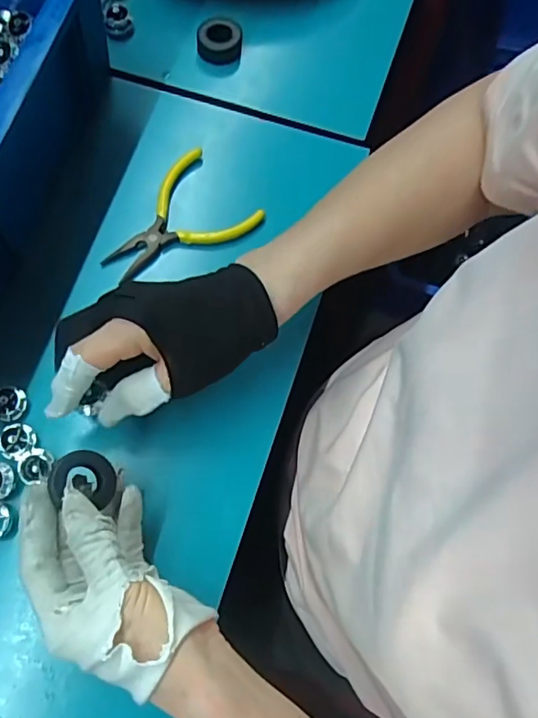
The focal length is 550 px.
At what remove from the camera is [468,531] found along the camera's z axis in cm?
24.6

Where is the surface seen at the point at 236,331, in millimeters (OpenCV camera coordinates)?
(-22, -13, 335)

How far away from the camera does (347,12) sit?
55.1 centimetres

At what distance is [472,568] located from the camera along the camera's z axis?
24.0cm

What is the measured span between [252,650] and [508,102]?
0.465 meters

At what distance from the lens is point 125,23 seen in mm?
493

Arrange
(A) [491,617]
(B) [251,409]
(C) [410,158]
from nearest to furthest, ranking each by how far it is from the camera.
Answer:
(A) [491,617], (C) [410,158], (B) [251,409]

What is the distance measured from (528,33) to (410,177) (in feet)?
3.251

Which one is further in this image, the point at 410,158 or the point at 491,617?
the point at 410,158

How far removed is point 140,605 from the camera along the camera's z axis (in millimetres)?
267

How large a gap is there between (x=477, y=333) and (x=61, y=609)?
25.6cm

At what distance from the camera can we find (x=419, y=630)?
258 millimetres

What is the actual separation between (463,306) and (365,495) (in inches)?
4.85

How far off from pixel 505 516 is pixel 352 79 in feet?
1.543

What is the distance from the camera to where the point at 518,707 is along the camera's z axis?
0.209 meters

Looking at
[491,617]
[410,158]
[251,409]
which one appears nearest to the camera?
[491,617]

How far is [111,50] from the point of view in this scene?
0.486m

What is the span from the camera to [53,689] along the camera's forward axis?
0.311m

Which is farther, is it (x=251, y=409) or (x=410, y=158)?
(x=251, y=409)

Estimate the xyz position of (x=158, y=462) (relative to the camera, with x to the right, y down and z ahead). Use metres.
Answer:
(-0.084, 0.079, 0.392)

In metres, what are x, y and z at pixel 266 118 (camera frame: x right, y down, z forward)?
(-0.007, -0.192, 0.481)
